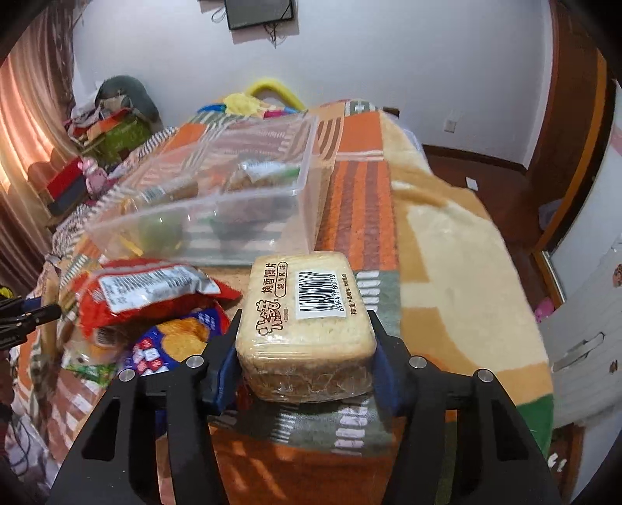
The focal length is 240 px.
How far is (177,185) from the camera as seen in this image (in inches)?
10.29

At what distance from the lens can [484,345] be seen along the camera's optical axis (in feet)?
0.382

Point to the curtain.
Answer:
(27, 116)

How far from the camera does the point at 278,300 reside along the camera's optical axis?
107mm

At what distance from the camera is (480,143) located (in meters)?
1.318

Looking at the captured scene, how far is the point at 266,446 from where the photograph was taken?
9.6 centimetres

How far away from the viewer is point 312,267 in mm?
128

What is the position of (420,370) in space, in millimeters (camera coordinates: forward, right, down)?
(69, 40, 39)

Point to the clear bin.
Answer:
(218, 217)

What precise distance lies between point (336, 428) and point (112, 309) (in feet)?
0.457

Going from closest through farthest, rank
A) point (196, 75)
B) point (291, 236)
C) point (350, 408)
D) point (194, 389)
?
point (194, 389)
point (350, 408)
point (291, 236)
point (196, 75)

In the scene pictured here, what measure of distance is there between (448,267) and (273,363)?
0.485ft

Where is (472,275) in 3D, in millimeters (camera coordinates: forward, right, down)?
(156, 133, 14)

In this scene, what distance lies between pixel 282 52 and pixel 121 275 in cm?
156.4

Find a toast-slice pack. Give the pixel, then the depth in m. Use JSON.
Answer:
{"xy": [305, 322], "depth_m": 0.096}

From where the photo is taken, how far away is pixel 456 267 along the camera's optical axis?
16.1 centimetres

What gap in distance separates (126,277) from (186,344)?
0.068 metres

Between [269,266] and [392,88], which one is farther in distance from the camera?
[392,88]

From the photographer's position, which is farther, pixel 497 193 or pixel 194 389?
pixel 497 193

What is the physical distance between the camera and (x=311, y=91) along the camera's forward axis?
4.146 ft
